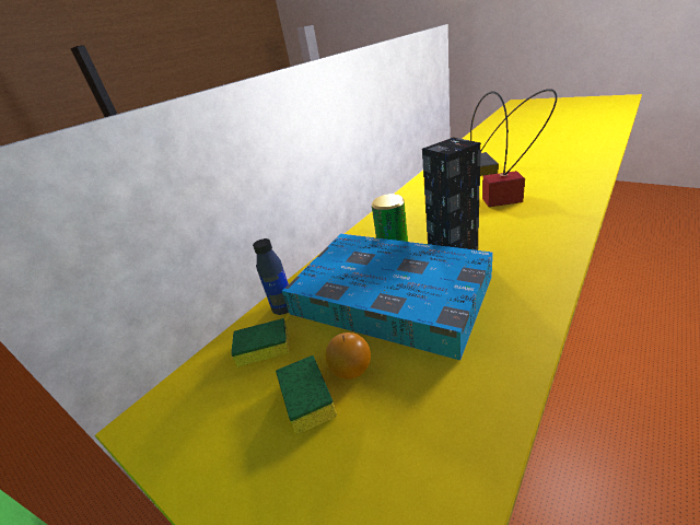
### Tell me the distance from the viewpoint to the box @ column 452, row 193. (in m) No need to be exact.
0.63 metres.

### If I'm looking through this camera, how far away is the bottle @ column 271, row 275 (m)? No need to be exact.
0.63 metres.

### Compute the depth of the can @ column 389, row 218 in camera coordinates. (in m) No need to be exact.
0.71 metres.

